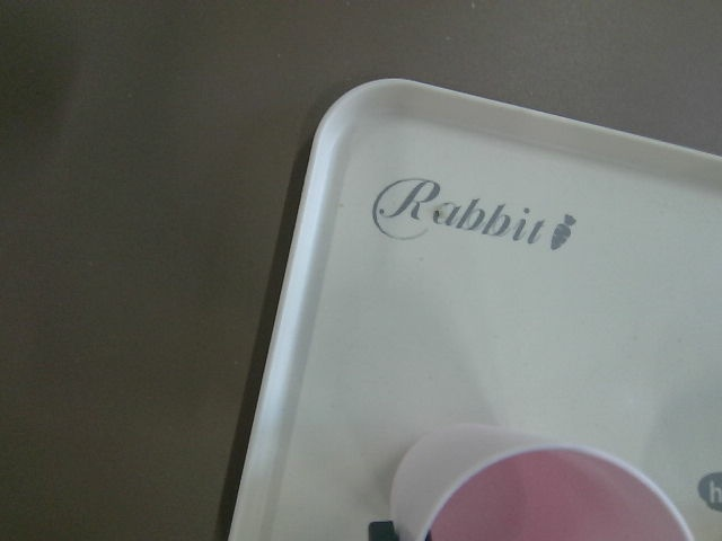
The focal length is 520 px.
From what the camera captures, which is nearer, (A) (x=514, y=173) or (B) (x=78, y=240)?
(B) (x=78, y=240)

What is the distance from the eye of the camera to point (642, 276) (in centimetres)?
23.0

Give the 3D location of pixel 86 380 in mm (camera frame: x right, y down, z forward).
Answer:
(-106, 41, 201)

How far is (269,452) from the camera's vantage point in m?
0.203

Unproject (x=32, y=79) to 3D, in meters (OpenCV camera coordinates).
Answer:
(-0.132, -0.078, 0.210)

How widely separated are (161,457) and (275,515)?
49 mm

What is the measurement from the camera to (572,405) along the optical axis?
22.1 cm

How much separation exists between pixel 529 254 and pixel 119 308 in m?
0.170

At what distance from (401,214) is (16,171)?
154mm

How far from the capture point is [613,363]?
0.225 m

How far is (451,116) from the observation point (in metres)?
0.225

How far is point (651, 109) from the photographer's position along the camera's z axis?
24.1 cm

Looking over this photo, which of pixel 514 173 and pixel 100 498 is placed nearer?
pixel 100 498

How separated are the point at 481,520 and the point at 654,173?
16.8cm

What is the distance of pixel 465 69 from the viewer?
0.232m

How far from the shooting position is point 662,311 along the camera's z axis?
0.230 meters

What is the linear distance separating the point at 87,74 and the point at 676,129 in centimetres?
25.8

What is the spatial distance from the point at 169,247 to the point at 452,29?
155 mm

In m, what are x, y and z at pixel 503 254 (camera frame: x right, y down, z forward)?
(0.061, -0.008, 0.224)

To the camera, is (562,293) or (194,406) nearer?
(194,406)

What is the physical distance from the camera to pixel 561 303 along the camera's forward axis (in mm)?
225
